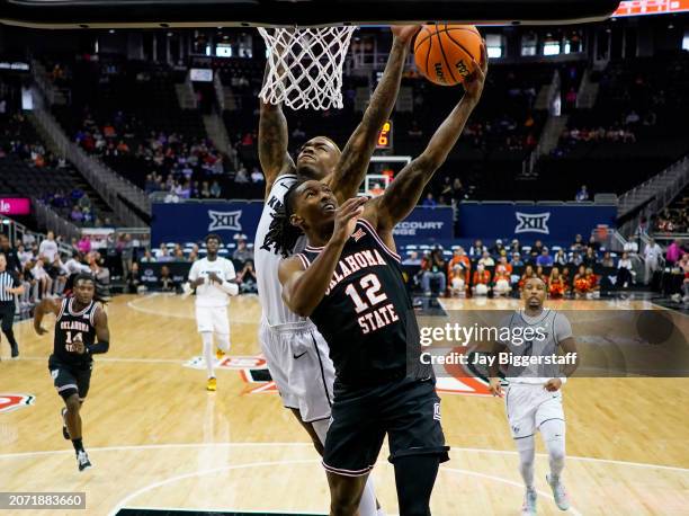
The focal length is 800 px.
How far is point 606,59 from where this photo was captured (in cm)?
3403

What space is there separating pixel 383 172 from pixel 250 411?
12.0 metres

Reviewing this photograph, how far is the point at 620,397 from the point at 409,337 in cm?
726

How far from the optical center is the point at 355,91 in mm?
32969

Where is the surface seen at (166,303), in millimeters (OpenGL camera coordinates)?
(-4461, -1140, -19938)

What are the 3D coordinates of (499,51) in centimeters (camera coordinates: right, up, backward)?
(688, 918, -3544)

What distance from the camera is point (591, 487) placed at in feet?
20.8

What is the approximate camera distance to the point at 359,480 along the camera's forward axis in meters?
3.47

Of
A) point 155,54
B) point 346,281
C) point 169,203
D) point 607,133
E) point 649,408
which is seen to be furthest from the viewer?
point 155,54

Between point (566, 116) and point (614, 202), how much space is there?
7320 millimetres

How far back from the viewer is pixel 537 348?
18.7 ft

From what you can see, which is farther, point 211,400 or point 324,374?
point 211,400

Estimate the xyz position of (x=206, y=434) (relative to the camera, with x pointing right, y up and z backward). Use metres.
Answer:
(-1.34, -1.71, -7.76)

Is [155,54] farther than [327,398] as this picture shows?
Yes

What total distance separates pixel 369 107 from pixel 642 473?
4.45 m

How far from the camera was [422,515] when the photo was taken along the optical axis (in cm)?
324

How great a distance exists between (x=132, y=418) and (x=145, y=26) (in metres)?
6.18

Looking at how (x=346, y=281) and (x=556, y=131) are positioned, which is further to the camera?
(x=556, y=131)

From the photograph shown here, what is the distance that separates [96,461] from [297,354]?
3.42 meters

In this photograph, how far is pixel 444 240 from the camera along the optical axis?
2214cm

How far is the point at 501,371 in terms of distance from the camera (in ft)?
18.7

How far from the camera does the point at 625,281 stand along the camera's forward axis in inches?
816

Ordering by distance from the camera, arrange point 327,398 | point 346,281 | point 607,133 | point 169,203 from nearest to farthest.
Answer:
point 346,281 < point 327,398 < point 169,203 < point 607,133
